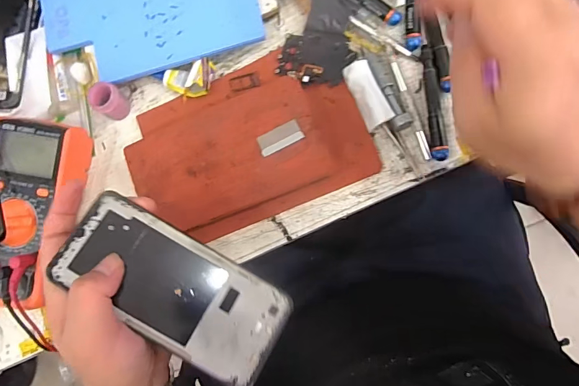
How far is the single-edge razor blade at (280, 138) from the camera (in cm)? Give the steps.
Edges: (258, 148), (301, 128)
Physical size ≈ 4.1 cm
Size in the image = √((301 − 258)² + (148 − 128)²) = 47 px
Focal length ≈ 400 px
Distance = focal length × physical size / size in the image = 400 × 4.1 / 47 = 34.9 cm
